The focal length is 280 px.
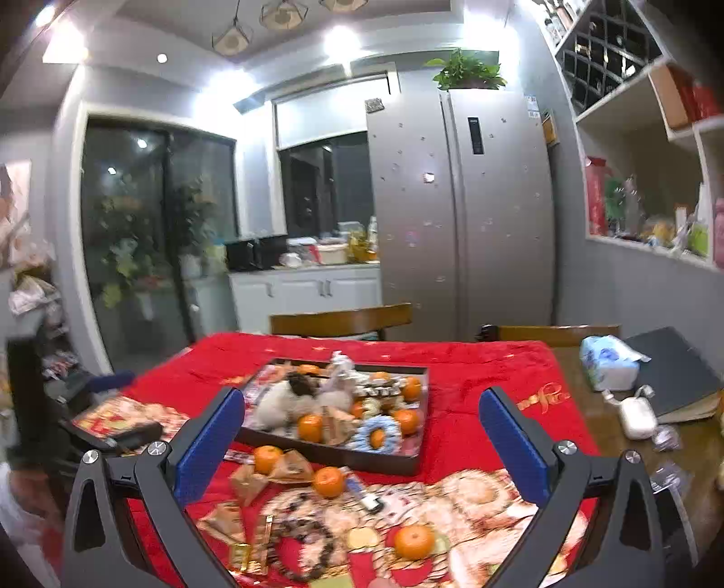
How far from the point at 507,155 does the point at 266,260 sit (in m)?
1.798

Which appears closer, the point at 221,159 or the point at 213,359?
the point at 213,359

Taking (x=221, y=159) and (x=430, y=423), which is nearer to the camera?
(x=430, y=423)

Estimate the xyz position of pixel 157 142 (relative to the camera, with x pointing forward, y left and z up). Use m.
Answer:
(1.371, 1.499, 1.215)

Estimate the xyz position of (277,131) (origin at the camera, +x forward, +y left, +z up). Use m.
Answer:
(2.122, 0.770, 1.619)

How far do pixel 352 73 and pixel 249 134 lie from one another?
1125 mm

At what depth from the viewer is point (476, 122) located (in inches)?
40.54

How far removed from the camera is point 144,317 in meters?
1.489

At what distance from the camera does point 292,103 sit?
2.000m

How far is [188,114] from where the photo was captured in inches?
59.41

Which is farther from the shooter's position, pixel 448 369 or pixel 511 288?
pixel 511 288

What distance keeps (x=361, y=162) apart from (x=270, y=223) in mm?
969

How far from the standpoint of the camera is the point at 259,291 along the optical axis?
2132mm

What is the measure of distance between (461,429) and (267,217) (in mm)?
2432

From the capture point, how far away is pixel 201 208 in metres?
1.946

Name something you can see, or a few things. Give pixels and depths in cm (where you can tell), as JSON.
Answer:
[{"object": "dark rectangular tray", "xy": [337, 455], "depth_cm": 30.7}, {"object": "bead bracelet", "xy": [301, 550]}, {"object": "tissue pack", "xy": [609, 364]}, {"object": "white earbud case", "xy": [638, 419]}, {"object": "dark notebook", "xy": [679, 371]}]

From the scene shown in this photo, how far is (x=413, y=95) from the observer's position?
107.1cm

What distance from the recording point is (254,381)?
0.459 meters
